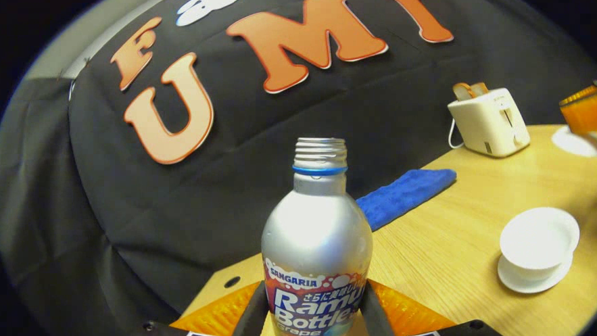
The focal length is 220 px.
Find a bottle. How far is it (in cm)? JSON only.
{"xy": [316, 253], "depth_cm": 9.2}
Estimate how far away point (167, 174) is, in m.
0.475
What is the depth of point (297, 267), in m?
0.094
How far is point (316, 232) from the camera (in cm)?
9.5
